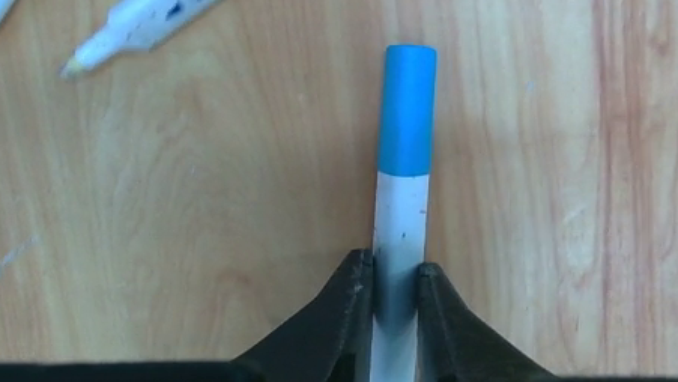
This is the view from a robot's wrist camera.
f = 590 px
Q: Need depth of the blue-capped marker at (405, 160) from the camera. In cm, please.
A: Around 13.7 cm.
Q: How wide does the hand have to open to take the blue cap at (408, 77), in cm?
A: About 1.2 cm, judging by the image.
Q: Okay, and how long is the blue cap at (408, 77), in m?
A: It's 0.030 m long.
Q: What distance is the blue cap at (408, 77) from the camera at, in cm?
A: Depth: 13.4 cm.
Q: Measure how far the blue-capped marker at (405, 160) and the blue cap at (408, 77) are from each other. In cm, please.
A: Approximately 1.9 cm.
